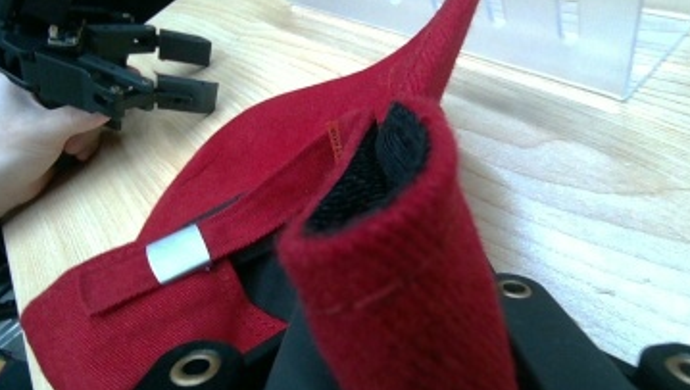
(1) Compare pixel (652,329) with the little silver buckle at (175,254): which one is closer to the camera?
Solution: pixel (652,329)
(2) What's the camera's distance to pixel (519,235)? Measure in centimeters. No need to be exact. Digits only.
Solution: 17
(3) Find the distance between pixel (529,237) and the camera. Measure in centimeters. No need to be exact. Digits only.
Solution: 17
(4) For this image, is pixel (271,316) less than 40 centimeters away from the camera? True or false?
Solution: True
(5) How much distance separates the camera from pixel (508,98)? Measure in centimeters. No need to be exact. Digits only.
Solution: 22
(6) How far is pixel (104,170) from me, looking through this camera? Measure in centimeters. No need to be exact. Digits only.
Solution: 33
